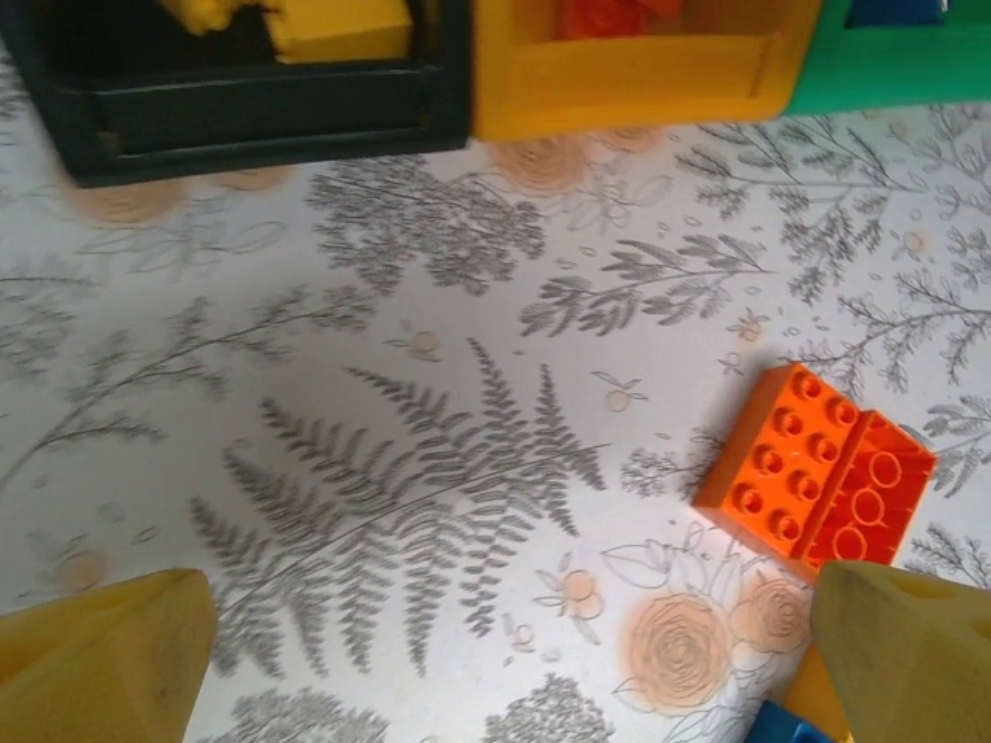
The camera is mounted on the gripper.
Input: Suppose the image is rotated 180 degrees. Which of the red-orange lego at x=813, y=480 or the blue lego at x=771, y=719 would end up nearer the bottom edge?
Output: The red-orange lego
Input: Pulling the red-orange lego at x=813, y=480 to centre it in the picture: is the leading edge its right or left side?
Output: Left
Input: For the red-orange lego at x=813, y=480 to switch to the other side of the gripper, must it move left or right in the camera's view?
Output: Left
